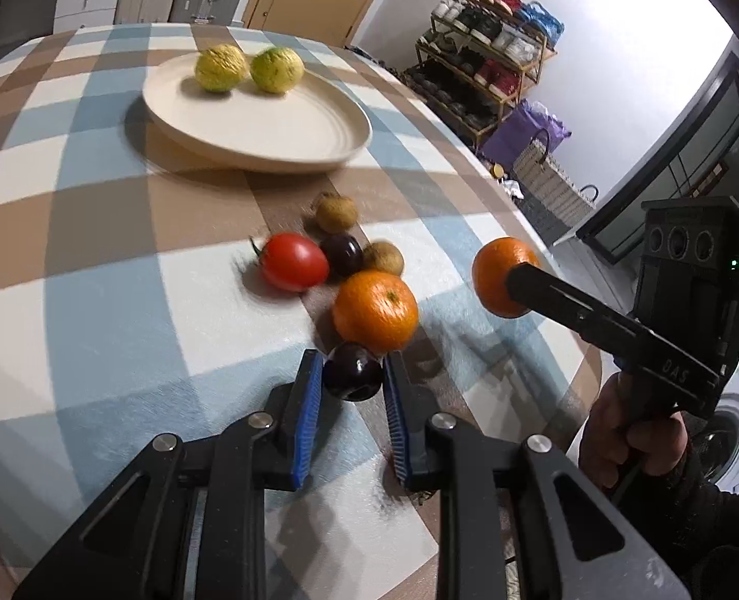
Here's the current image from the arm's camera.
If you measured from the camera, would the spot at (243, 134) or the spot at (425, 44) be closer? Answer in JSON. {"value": "spot at (243, 134)"}
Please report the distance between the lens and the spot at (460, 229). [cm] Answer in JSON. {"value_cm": 28.1}
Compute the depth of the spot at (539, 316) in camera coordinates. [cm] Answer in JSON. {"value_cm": 27.7}
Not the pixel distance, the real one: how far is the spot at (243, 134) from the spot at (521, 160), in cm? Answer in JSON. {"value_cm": 110.9}
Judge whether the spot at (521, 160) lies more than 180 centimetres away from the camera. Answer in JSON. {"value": false}
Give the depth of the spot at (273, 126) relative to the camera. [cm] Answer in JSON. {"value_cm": 22.6}
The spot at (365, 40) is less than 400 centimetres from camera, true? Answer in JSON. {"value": true}
